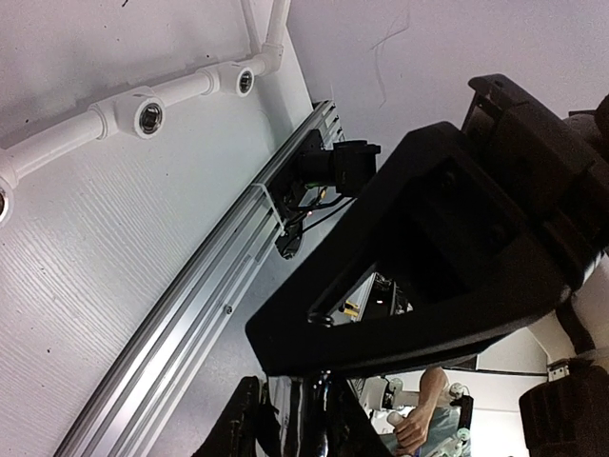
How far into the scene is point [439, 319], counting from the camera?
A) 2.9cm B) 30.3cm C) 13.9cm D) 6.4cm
D
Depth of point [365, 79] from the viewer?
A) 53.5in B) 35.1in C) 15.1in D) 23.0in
D
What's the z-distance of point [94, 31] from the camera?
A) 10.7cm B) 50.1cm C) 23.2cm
C
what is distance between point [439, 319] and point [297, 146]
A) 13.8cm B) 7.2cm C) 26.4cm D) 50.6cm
D
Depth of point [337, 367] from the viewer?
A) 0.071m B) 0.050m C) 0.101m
A
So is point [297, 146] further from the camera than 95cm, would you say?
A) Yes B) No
B
